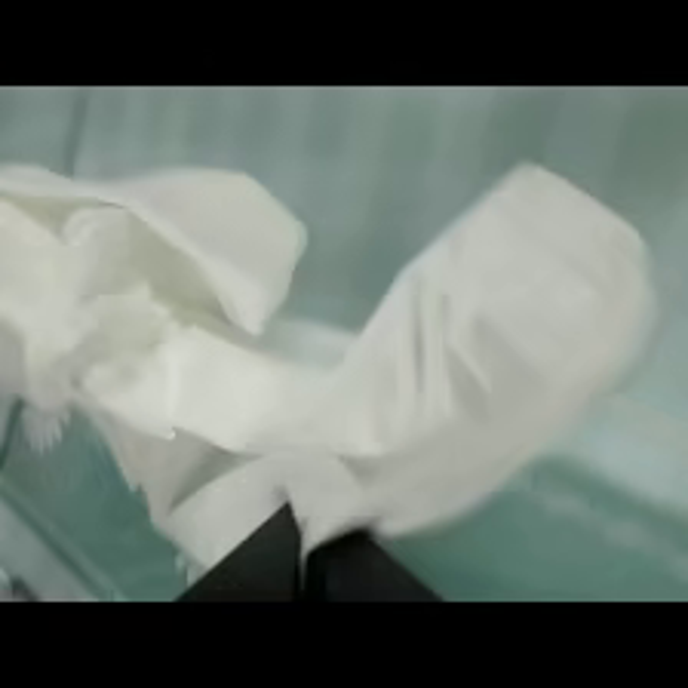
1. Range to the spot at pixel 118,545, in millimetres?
The depth is 670 mm.
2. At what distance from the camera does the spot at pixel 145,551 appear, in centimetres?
The spot at pixel 145,551 sits about 64.1 cm away.
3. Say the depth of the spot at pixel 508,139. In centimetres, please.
42.7 cm or so.
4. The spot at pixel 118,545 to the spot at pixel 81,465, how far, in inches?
About 4.4 in, straight-line.
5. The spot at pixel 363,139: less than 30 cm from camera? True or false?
false
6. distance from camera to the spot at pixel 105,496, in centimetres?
Looks like 69.8 cm.
